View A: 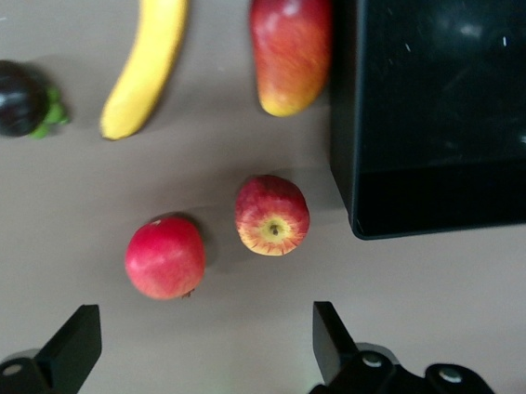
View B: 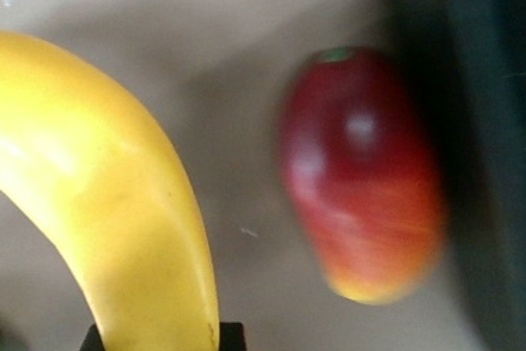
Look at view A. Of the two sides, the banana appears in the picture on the left.
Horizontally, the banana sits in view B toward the left.
